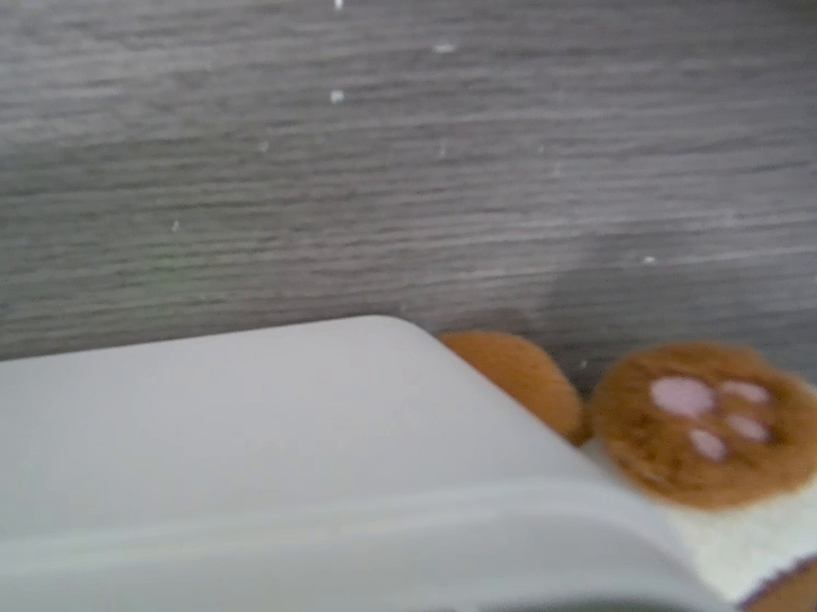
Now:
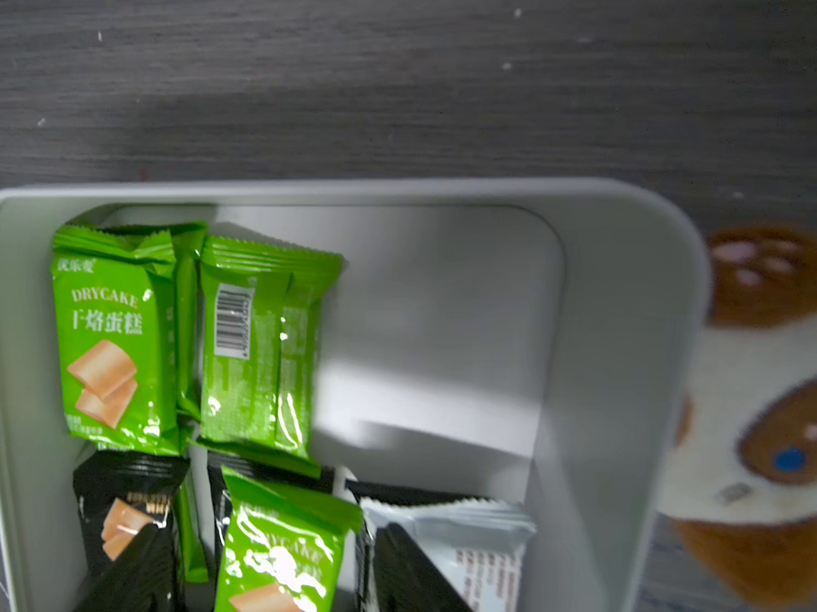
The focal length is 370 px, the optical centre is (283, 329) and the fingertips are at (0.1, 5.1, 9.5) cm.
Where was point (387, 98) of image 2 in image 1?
[154, 162]
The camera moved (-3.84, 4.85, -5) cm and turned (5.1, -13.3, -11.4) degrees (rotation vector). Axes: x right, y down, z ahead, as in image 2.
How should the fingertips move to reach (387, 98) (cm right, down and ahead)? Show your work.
Match in image 1: (154, 162)
Lens distortion: small
Without the rotation = (154, 162) rotated by (-5.1, 13.3, 11.4) degrees = (276, 194)
Shift in x = 276 - 387 = -111 px
Pixels from centre = 276 - 283 = -7 px
Depth = (focal length · move right - pixels from centre · move ahead) / shift = (370 · (-3.84) - (-7) · (-5)) / (-111) = (-1420.8 - 35) / (-111) = -1455.8 / (-111) = 13.1 cm
Right of the camera ≈ 3.7 cm
Down from the camera ≈ -7.6 cm
Offset = (right, down, depth) - fingertips = (3.7, -7.6, 13.1) - (0.1, 5.1, 9.5) = (3.6, -12.7, 3.6) cm
Is that point where the fingertips would close? no
